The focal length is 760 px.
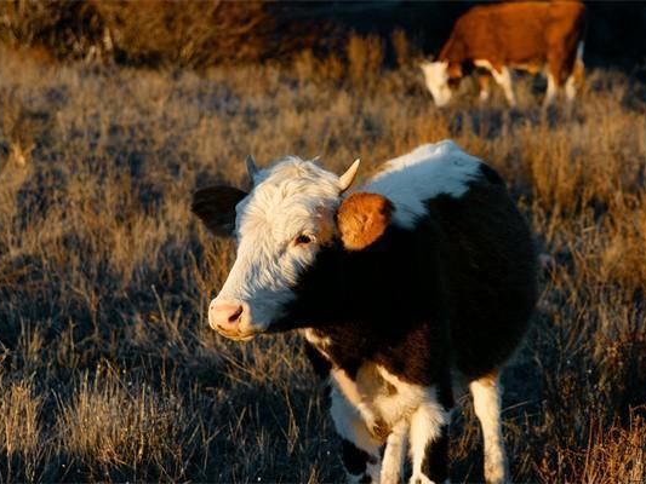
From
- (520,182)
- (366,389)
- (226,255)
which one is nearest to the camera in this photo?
(366,389)

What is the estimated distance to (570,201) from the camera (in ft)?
21.6

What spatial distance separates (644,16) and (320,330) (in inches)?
817

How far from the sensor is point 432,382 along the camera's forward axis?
2.90 metres

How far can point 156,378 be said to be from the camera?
4.27 meters

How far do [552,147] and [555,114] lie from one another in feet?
13.4

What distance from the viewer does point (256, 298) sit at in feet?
8.15

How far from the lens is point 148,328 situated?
4.71m

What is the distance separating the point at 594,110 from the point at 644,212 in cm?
569

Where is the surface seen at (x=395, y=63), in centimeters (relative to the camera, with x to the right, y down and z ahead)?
(149, -366, 1545)

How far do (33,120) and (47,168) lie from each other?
1.49 meters

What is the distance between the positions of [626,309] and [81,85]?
7.89 meters

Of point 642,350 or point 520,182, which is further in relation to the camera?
point 520,182

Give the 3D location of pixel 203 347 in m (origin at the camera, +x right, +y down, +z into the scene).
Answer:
(-0.71, 0.62, 4.45)

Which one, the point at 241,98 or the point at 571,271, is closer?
the point at 571,271

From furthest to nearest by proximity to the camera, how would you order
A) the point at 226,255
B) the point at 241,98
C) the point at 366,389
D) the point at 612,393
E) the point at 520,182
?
the point at 241,98 → the point at 520,182 → the point at 226,255 → the point at 612,393 → the point at 366,389

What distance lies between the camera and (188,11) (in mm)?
13181

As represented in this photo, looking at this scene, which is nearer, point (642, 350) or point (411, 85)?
point (642, 350)

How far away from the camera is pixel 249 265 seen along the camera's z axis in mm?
2547

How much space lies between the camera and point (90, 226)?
5.73 metres

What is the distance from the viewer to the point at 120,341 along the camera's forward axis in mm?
4544

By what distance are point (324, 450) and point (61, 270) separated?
2.49 metres

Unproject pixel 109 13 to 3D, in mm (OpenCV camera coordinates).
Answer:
(-3630, -3888, 12878)
